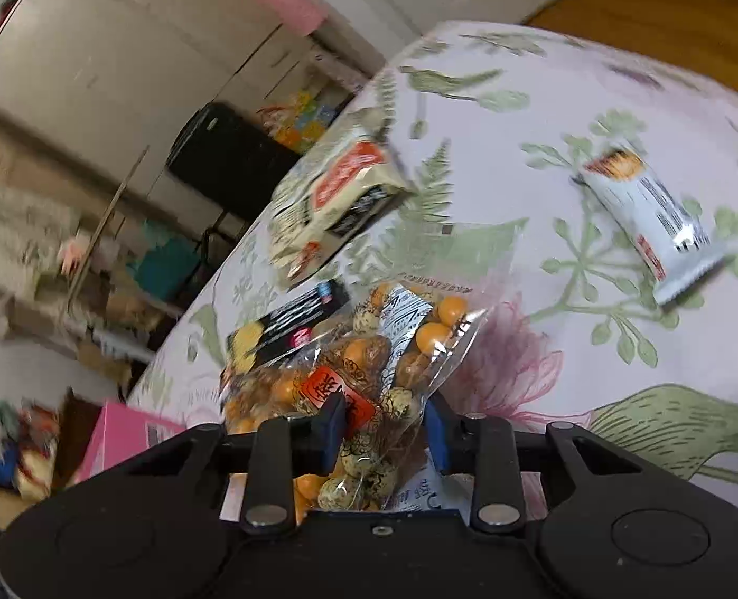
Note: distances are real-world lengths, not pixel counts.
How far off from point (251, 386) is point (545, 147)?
0.265 metres

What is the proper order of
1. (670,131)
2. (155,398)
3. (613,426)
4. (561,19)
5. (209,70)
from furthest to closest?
(209,70), (561,19), (155,398), (670,131), (613,426)

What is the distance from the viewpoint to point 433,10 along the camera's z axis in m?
1.027

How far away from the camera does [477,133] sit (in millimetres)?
283

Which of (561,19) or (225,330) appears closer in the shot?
(225,330)

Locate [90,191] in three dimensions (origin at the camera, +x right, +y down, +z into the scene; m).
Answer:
(-1.358, -0.538, 1.519)

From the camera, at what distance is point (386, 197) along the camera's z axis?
311mm

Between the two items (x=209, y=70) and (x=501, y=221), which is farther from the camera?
(x=209, y=70)

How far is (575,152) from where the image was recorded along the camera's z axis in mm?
213

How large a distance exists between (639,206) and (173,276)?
1.738 metres

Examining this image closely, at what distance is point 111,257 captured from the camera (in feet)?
5.249

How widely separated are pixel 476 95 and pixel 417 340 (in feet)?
0.863

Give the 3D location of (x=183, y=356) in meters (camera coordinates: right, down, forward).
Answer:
(-0.278, 0.083, 0.540)

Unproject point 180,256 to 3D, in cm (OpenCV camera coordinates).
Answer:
(-84.6, -19.6, 162.2)

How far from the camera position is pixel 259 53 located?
1474 mm

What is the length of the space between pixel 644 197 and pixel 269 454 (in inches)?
7.32

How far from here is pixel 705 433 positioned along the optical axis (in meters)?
0.109

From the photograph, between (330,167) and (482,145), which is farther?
(330,167)

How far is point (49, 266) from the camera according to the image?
124.2 centimetres

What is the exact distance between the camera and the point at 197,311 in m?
0.573

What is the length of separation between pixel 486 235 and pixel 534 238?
3.5 centimetres

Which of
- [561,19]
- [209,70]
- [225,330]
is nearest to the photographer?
[225,330]

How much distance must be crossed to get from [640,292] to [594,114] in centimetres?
13.9
